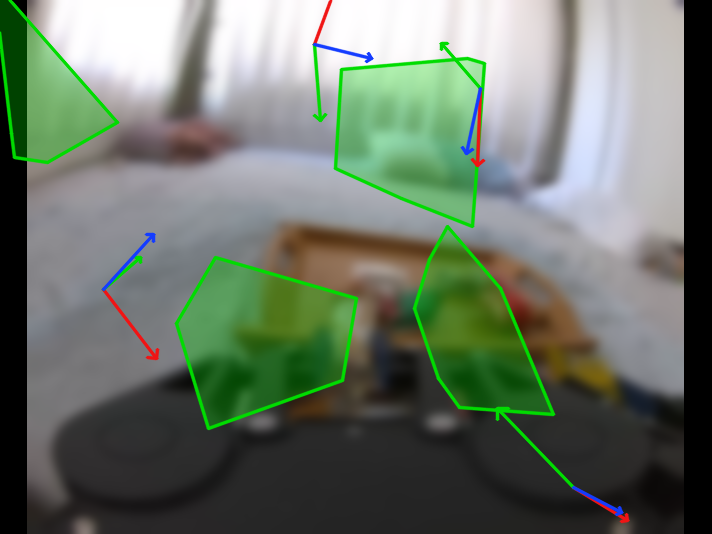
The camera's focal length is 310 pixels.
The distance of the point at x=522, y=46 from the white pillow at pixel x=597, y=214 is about 124.5 cm.
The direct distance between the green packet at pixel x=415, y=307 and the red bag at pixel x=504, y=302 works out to 10.0 cm.
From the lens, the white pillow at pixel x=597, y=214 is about 100.7 cm away.
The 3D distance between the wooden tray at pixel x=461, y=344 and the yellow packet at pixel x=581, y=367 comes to 10.3 cm.
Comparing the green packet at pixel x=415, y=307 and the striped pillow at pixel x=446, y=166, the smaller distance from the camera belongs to the green packet.
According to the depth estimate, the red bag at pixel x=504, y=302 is 29.1 cm from the camera.
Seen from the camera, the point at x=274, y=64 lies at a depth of 143.8 cm.
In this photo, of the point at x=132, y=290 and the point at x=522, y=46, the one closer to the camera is the point at x=132, y=290.
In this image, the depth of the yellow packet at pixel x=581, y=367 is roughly 16.2 cm.
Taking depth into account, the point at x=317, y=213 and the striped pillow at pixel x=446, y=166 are 92.3 cm apart.
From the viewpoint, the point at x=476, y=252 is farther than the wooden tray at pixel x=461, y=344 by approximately 23.9 cm.
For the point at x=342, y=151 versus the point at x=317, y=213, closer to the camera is the point at x=317, y=213.
